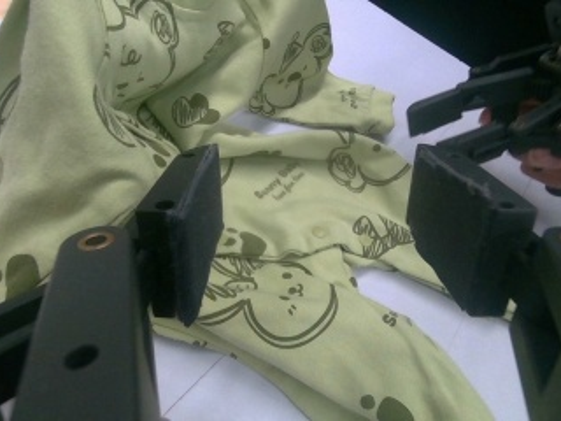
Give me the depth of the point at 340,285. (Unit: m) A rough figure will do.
The point at 340,285 is at a depth of 0.22 m.
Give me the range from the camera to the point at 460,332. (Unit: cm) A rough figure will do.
In camera coordinates, the point at 460,332 has a depth of 23 cm.
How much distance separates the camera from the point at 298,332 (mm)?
From where the picture was taken, the point at 298,332 is about 173 mm away.
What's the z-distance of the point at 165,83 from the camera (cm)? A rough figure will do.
The distance from the camera to the point at 165,83 is 21 cm.
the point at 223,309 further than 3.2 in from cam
Yes
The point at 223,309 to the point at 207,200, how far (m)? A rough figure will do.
Going straight from the point at 223,309 to the point at 207,200 covers 0.09 m.
